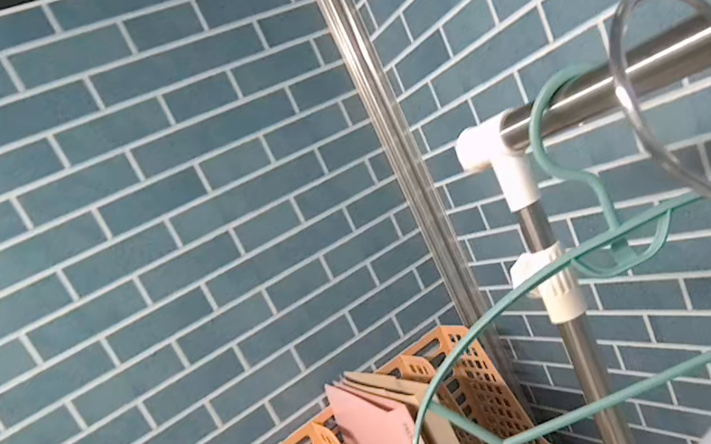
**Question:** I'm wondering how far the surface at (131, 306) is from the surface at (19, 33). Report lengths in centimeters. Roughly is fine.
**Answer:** About 29 centimeters apart.

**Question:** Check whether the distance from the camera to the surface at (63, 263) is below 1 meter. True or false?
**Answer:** true

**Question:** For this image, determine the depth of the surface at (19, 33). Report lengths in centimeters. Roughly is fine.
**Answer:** The depth is 71 centimeters.

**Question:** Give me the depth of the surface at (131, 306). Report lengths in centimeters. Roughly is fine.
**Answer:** It's 71 centimeters away.

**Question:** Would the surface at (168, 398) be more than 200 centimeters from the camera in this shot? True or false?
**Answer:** false

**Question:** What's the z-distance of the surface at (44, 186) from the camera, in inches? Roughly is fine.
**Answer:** Maybe 27 inches.

